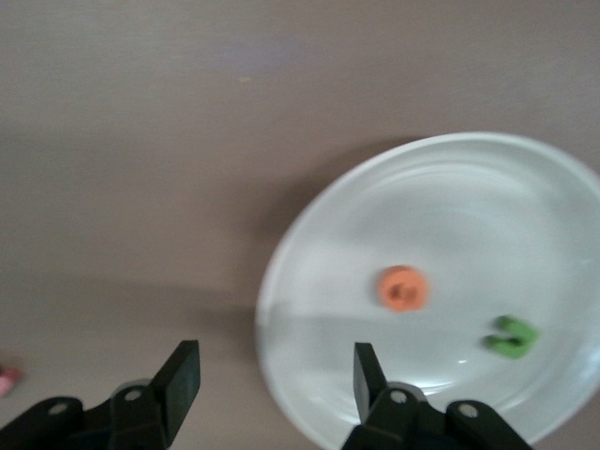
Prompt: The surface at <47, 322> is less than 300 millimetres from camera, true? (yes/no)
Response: yes

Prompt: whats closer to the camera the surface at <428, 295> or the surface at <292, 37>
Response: the surface at <292, 37>

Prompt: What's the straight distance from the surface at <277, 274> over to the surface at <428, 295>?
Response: approximately 91 millimetres

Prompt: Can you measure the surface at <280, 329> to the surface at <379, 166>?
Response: approximately 101 millimetres

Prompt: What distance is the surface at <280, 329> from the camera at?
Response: approximately 197 millimetres

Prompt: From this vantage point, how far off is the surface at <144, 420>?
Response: approximately 100 millimetres

